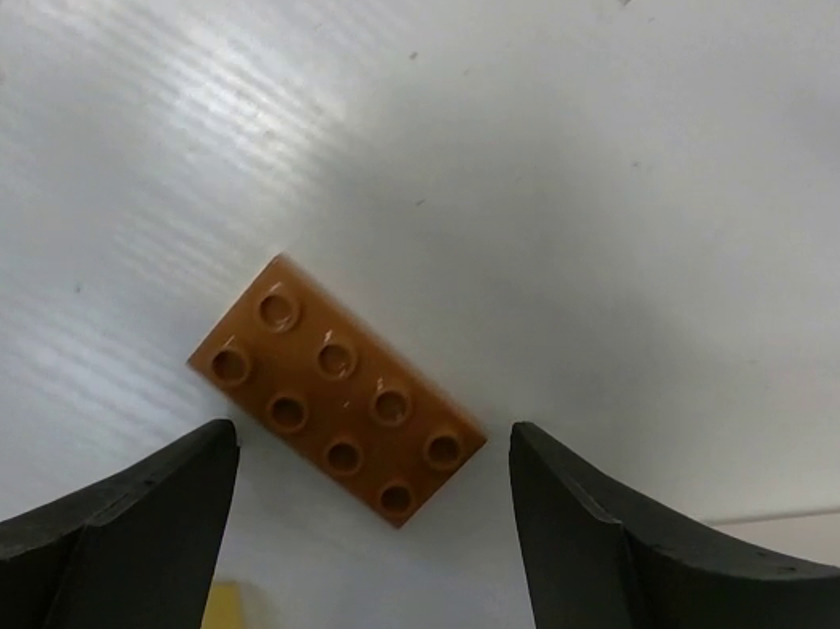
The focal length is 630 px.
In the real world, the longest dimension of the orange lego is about 6.3 centimeters.
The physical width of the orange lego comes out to 3.2 centimeters.
